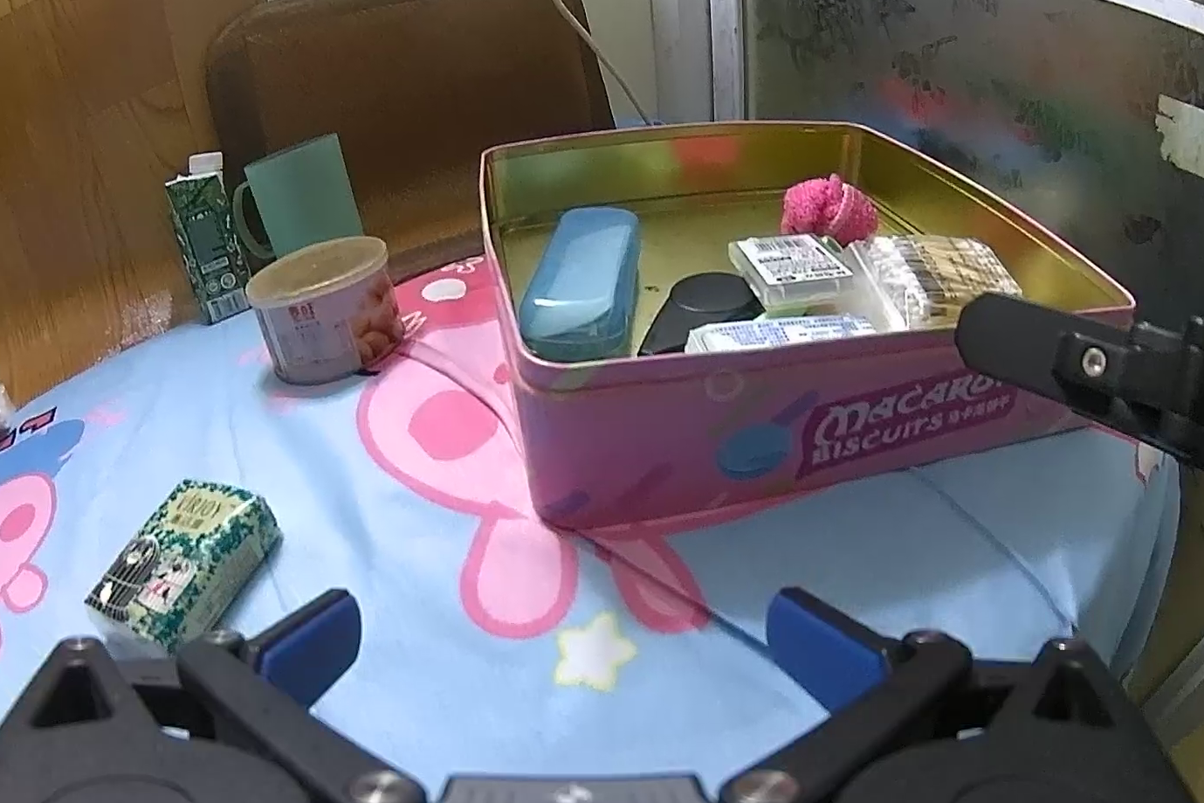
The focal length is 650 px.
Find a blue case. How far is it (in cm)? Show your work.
Position in the image: (583, 289)
Endpoints: (528, 282), (637, 286)
Size in pixels = √((637 - 528)² + (286 - 282)²) = 109 px
True size ≈ 5.6 cm
Depth = focal length × true size / size in pixels = 650 × 5.6 / 109 = 33.4 cm
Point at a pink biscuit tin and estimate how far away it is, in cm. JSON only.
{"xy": [697, 438], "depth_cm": 21.7}
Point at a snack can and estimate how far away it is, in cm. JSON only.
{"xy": [326, 311], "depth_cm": 31.4}
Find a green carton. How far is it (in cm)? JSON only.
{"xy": [208, 250], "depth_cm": 42.3}
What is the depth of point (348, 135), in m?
0.48
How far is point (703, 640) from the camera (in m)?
0.20
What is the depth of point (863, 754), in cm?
6.5
